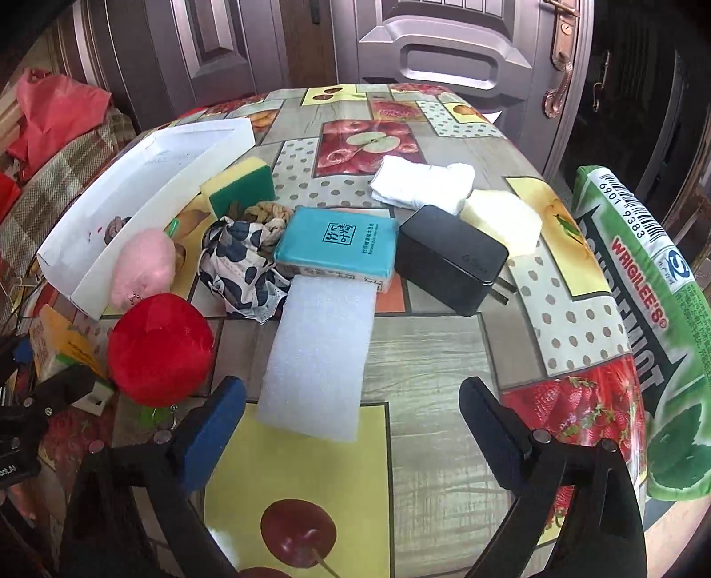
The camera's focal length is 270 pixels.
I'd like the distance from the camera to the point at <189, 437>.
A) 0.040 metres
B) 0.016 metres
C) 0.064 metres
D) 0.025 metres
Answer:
C
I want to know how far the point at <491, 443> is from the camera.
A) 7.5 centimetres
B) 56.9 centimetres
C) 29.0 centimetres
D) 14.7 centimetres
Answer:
A
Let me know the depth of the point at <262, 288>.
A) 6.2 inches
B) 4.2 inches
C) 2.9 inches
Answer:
A
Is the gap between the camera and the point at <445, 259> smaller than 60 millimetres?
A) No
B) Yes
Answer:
A
